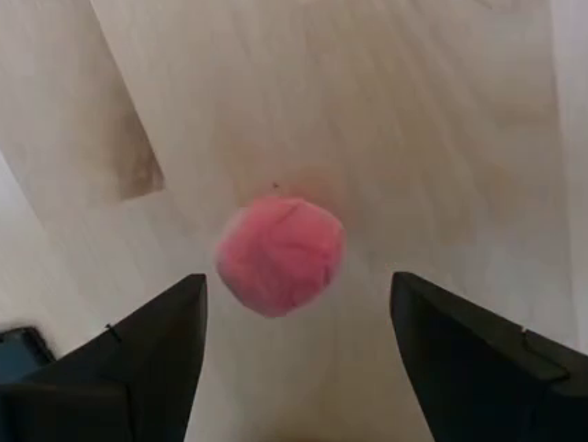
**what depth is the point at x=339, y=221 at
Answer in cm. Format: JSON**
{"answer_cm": 11.6}

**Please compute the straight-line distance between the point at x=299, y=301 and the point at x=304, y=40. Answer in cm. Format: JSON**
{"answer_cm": 5.9}

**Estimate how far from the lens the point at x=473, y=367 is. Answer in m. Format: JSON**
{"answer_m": 0.074}

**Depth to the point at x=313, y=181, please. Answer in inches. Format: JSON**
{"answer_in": 4.4}

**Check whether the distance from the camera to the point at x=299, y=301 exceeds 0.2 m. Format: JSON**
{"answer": false}

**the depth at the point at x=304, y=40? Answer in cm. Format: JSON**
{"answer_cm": 9.8}

